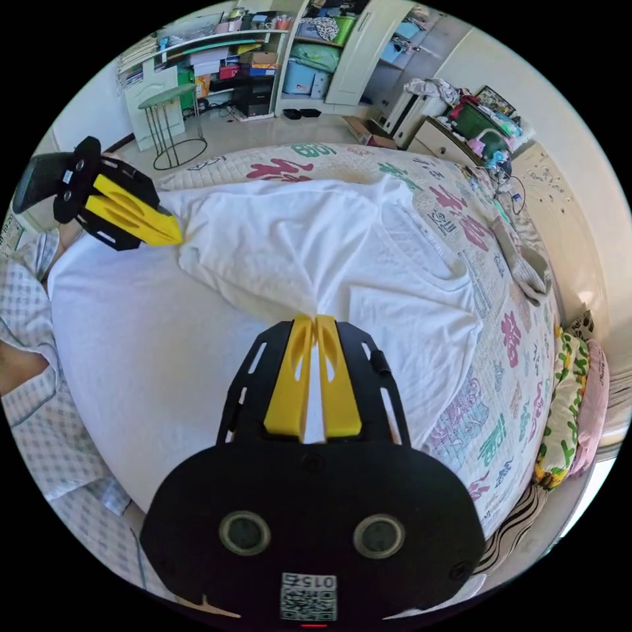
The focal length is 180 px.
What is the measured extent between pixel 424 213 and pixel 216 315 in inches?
14.61

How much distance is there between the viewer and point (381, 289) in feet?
0.679

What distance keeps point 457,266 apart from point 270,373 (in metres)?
0.338

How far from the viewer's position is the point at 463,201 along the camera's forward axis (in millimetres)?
373

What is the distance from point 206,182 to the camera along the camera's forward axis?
0.188m

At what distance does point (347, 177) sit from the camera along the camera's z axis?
0.833 feet

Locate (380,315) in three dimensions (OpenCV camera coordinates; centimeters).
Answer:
(7.3, -0.4, 19.9)

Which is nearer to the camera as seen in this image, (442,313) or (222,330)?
(222,330)

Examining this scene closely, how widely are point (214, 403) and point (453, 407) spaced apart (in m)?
0.294

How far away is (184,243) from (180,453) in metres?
0.222

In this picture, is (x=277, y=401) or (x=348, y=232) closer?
(x=277, y=401)

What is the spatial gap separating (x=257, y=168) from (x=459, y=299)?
1.224 ft

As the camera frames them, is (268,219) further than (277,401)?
Yes

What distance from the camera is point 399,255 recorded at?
0.225 meters

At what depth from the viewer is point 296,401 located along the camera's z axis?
0.218 ft

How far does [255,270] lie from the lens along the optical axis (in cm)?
17.8

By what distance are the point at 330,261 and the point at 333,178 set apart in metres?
0.168

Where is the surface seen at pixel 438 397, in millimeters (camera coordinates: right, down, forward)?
(157, 100, 193)

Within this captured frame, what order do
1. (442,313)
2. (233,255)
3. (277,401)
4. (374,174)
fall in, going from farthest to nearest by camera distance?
(374,174), (442,313), (233,255), (277,401)

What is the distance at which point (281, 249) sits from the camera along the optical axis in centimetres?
18.8

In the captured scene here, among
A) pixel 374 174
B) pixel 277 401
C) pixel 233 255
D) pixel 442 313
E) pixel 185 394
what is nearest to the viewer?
pixel 277 401

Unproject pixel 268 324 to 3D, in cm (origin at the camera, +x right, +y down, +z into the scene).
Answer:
(-4.7, 0.6, 17.7)

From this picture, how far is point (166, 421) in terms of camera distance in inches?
5.00
